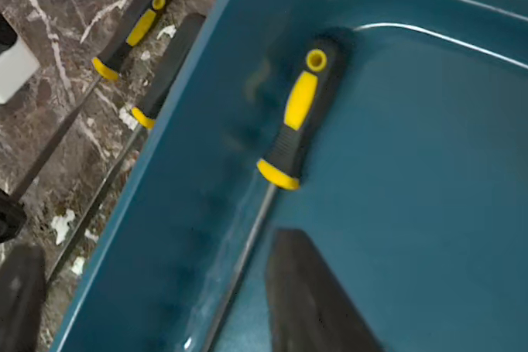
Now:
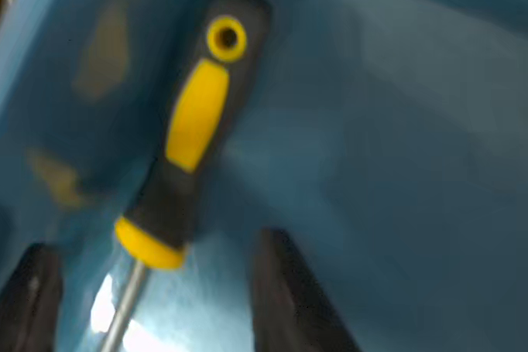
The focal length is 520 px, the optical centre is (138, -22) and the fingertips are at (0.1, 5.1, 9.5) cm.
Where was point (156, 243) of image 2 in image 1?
[282, 174]
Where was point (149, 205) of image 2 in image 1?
[277, 152]
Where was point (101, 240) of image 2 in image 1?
[248, 173]
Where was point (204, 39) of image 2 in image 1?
[305, 61]
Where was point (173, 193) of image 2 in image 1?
[287, 144]
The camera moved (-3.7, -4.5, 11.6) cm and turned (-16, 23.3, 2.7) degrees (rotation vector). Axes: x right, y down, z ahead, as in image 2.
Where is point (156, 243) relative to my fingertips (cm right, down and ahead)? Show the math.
Match in image 1: (282, 174)
Lens distortion: small
Without the rotation = (282, 174) rotated by (16, -23.3, -2.7) degrees = (68, 14)
Parallax in y = 14 - 243 = -229 px
Pixels from centre = 14 - (-22) = 36 px
Depth = (focal length * move down - pixels from centre * move ahead) / parallax = (520 * (-4.5) - 36 * 11.6) / (-229) = (-2340 - 417.6) / (-229) = -2757.6 / (-229) = 12.0 cm
Right of the camera: about 0.4 cm
Down from the camera: about 5.8 cm
Offset = (right, down, depth) - fingertips = (0.4, 5.8, 12.0) - (0.1, 5.1, 9.5) = (0.3, 0.7, 2.5) cm
Between the fingers? no
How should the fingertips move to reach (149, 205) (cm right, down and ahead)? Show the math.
Match in image 1: (277, 152)
Lens distortion: small
Without the rotation = (277, 152) rotated by (16, -23.3, -2.7) degrees = (63, -5)
Parallax in y = -5 - 205 = -210 px
Pixels from centre = -5 - (-22) = 17 px
Depth = (focal length * move down - pixels from centre * move ahead) / parallax = (520 * (-4.5) - 17 * 11.6) / (-210) = (-2340 - 197.2) / (-210) = -2537.2 / (-210) = 12.1 cm
Right of the camera: about 0.2 cm
Down from the camera: about 4.9 cm
Offset = (right, down, depth) - fingertips = (0.2, 4.9, 12.1) - (0.1, 5.1, 9.5) = (0.1, -0.2, 2.6) cm
Between the fingers? no
